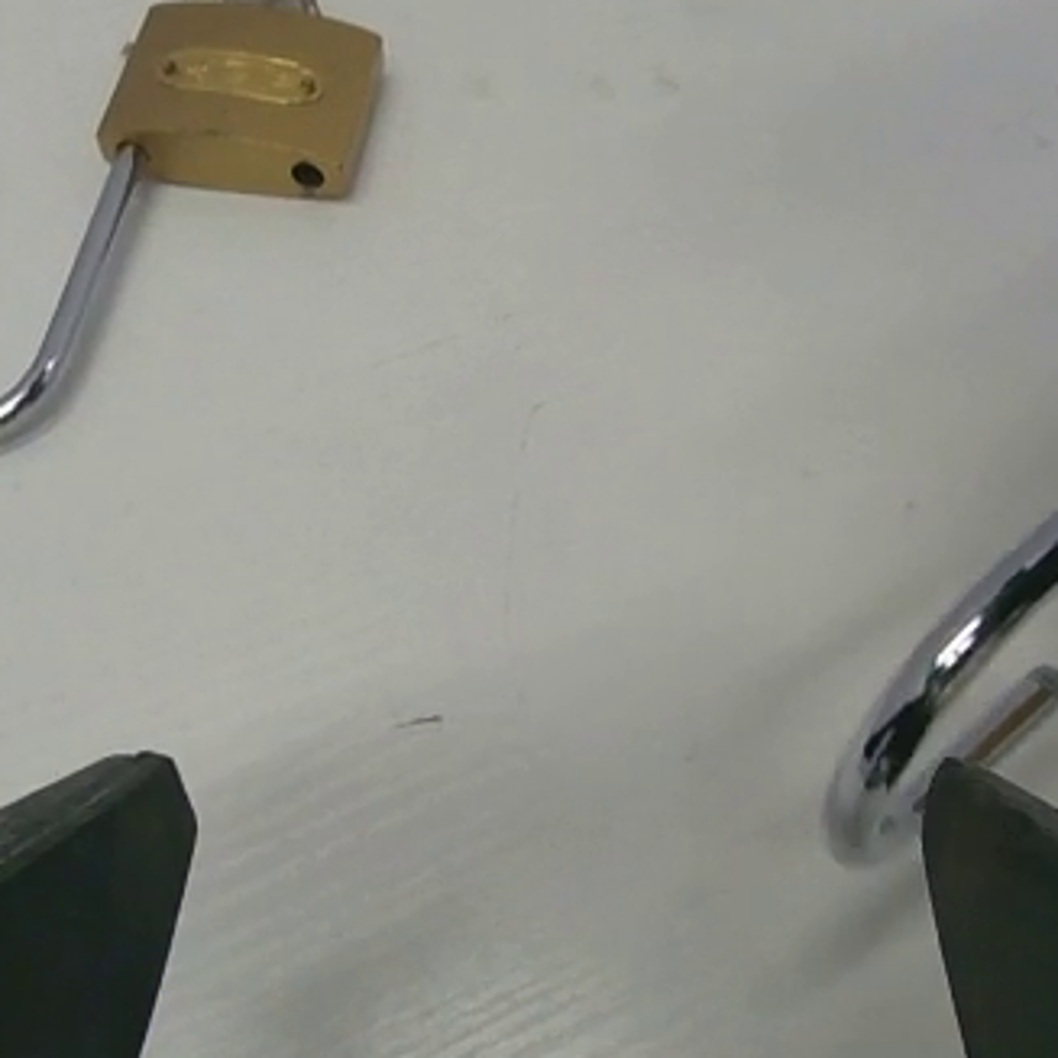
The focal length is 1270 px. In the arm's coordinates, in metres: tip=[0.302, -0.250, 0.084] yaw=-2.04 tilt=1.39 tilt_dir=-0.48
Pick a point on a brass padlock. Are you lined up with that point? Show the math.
Brass padlock: pixel (247, 92)
Where the gripper would land, going straight down: (551, 945)
Gap right in the image ≈ -0.074 m
Gap up in the image ≈ 0.190 m
Image right, in the arm's axes = (cos(yaw), sin(yaw)) = (cos(-2.04), sin(-2.04)) = (-0.452, -0.892)
Image up, in the arm's axes = (-sin(yaw), cos(yaw)) = (0.892, -0.452)
Move = gap right × image right + gap up × image up = -0.074 × (-0.452, -0.892) + 0.190 × (0.892, -0.452) = (0.203, -0.020) m
New position = tip + move = (0.302, -0.250) + (0.203, -0.020) = (0.505, -0.270) m
Length of the move = √(0.203² + (-0.020)²) = 0.204 m
Lined up (within 0.02 m)? 0.204 ≥ 0.02, so no
